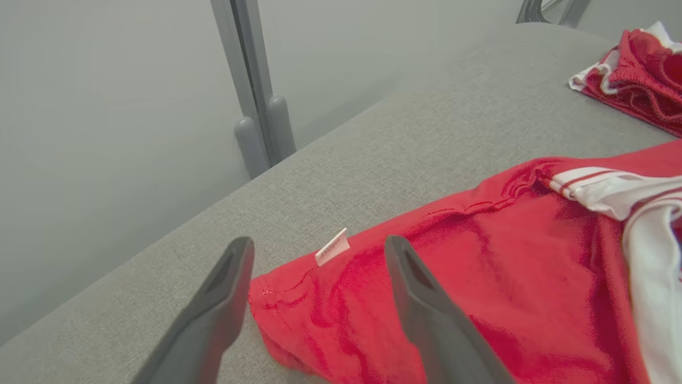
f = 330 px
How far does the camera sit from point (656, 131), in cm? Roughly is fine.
32 centimeters
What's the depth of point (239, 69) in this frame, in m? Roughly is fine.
0.51 meters
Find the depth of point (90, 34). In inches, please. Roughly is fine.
14 inches
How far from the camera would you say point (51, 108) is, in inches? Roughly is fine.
14 inches
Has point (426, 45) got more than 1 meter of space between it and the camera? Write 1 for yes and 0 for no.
0
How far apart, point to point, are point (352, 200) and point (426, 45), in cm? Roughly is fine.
69 centimeters
